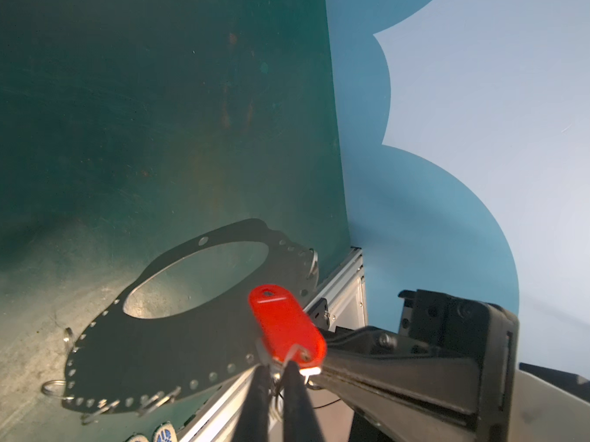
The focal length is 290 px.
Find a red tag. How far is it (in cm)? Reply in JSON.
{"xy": [295, 341], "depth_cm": 11.5}
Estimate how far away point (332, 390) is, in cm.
11.6
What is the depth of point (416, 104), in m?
0.590
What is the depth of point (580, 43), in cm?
44.2
